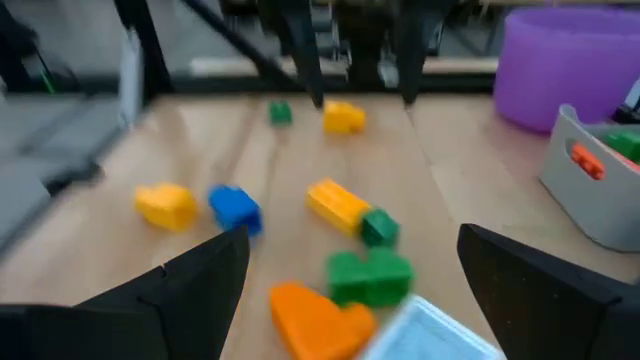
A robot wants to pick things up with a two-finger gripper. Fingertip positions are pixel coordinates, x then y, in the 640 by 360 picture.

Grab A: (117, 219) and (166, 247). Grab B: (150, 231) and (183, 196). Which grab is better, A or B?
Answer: B

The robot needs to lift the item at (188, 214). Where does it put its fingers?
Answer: [[122, 229], [212, 196]]

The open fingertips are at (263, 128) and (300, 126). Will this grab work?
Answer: No

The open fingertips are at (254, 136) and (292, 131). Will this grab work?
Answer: No

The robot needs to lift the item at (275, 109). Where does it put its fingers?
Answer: [[263, 118], [298, 115]]

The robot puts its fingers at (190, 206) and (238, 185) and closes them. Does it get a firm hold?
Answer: No

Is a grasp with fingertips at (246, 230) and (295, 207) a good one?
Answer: No

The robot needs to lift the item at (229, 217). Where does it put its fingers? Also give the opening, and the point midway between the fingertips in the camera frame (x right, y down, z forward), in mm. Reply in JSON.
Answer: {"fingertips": [[200, 232], [269, 205]], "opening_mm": 71, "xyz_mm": [-84, 37, 318]}

